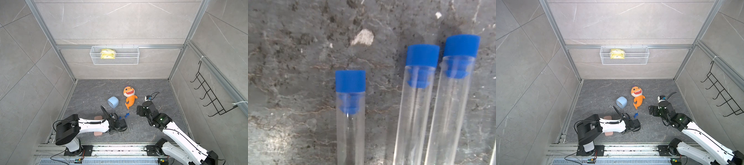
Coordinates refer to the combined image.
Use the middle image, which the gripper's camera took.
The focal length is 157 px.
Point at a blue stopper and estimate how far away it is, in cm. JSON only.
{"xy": [422, 55], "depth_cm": 8.1}
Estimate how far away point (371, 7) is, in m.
0.09
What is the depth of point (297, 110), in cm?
8.9
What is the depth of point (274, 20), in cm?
8.1
